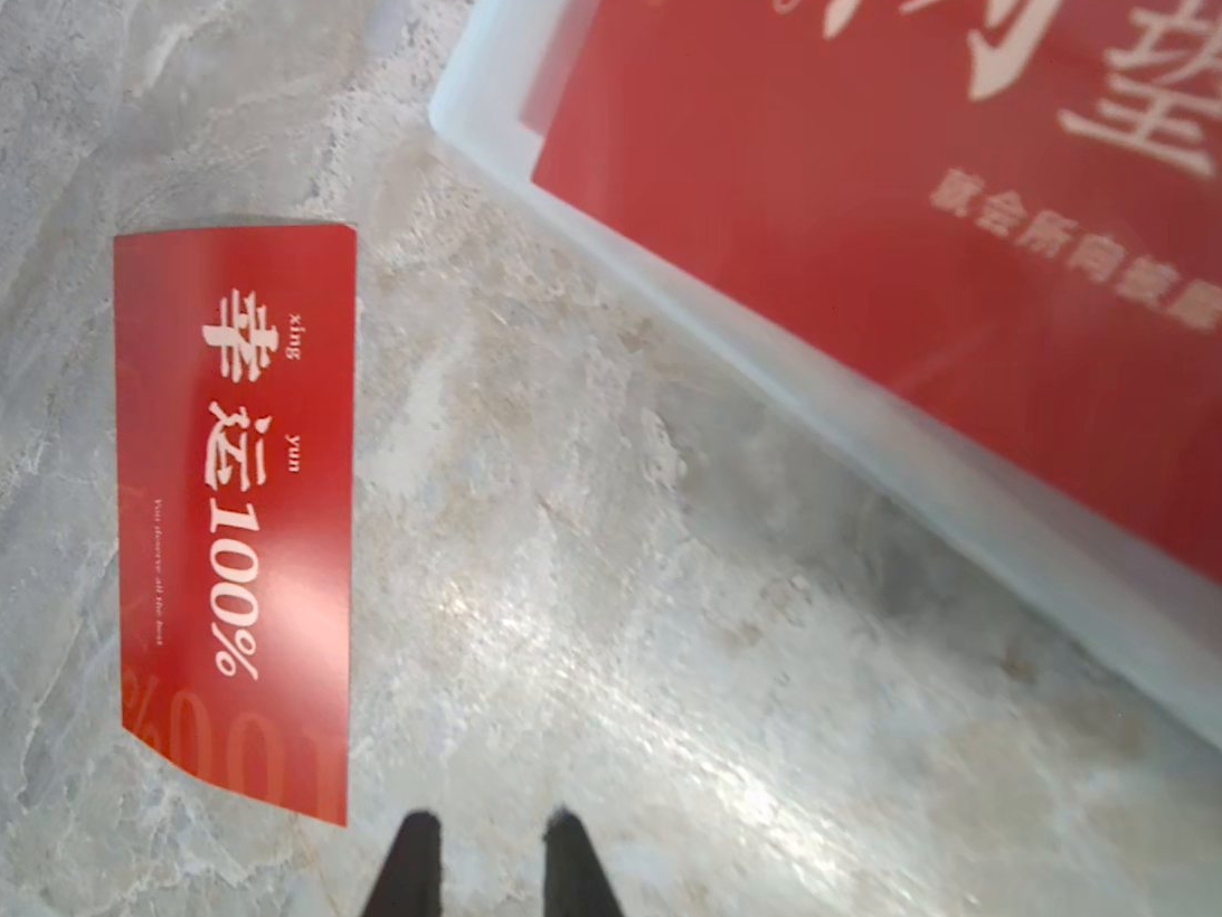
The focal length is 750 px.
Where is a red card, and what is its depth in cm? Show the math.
Pixel: (235, 304)
Endpoints: (234, 227), (234, 791)
Span in the image = 791 - 227 = 564 px
Actual span ≈ 14.6 cm
Depth = focal length × actual span / span in the image = 750 × 14.6 / 564 = 19.4 cm
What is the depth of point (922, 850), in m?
0.133
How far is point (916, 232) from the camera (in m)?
0.101
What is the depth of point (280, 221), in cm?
19.4
